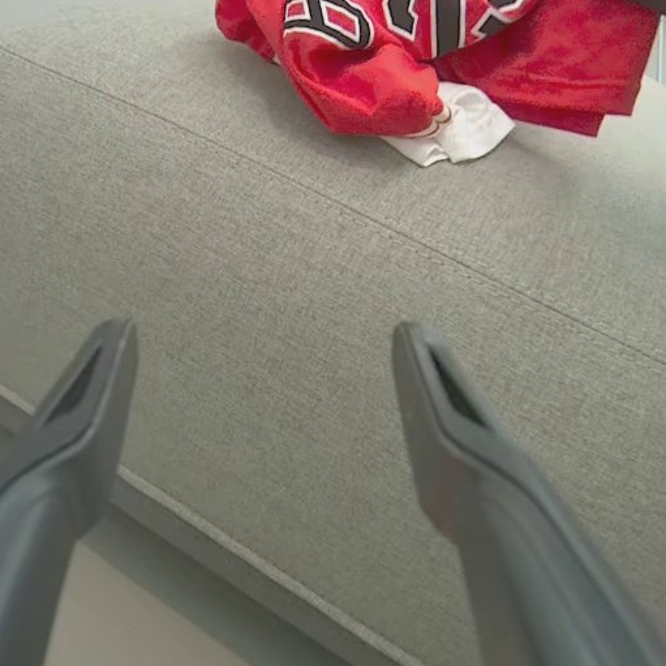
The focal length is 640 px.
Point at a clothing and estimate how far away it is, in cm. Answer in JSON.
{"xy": [438, 31], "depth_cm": 31.5}
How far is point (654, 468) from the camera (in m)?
0.263
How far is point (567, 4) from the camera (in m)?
0.324
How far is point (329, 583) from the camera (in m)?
0.350
